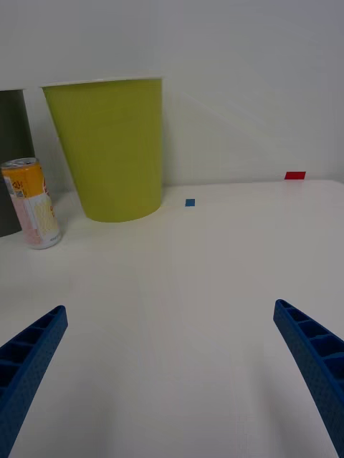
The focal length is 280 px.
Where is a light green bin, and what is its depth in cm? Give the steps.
Location: (107, 150)
Opposite edges: (101, 81), (111, 222)
Span in the image = sqrt((111 - 101)**2 + (222 - 81)**2) = 141 px
True span ~ 22.9 cm
Distance from the camera = focal length * true span / span in the image = 280 * 22.9 / 141 = 45.5 cm
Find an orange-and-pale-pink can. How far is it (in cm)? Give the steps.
Location: (30, 205)
Opposite edges: (18, 159), (47, 247)
Span in the image = sqrt((47 - 18)**2 + (247 - 159)**2) = 93 px
True span ~ 14.0 cm
Distance from the camera = focal length * true span / span in the image = 280 * 14.0 / 93 = 42.2 cm
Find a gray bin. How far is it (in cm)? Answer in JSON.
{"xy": [11, 129], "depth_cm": 44.3}
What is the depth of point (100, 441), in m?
0.198
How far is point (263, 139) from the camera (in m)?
0.611
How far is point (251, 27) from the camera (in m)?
0.510
